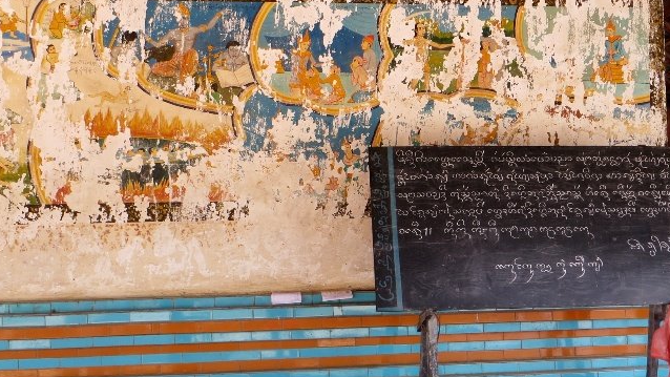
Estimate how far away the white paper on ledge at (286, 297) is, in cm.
441.8
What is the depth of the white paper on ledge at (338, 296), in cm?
443.0
